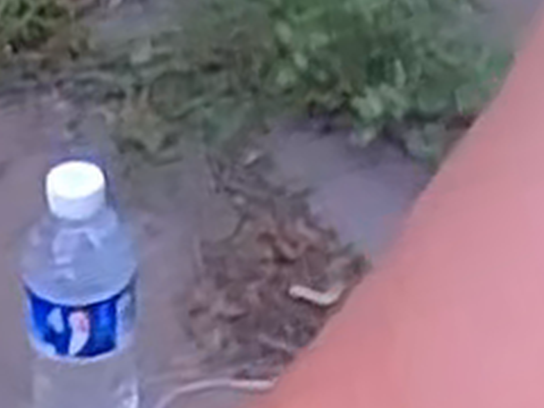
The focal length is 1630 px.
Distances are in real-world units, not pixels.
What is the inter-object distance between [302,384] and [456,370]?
1.97 inches

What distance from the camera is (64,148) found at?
49.60 inches

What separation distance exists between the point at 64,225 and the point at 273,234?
30.6 centimetres

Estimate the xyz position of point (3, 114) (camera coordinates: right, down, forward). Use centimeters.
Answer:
(-21.0, -7.0, 128.7)

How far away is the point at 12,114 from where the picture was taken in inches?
50.71

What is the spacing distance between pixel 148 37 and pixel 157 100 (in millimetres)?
74

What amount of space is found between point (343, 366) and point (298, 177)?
2.848 ft

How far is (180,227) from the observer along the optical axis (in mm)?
1201

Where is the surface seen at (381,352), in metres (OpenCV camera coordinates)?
(0.024, 0.032, 0.349)

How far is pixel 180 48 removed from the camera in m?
1.32

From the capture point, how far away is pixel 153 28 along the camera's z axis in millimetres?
1340

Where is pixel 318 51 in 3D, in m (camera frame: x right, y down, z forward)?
(0.034, -0.111, 1.180)

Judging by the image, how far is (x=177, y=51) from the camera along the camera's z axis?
132.2cm

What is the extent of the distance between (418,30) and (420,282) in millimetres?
881

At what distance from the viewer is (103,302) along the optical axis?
91.6 cm

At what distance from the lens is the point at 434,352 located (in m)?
0.34

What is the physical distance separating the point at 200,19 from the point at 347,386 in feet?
3.32

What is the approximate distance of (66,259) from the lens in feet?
2.98
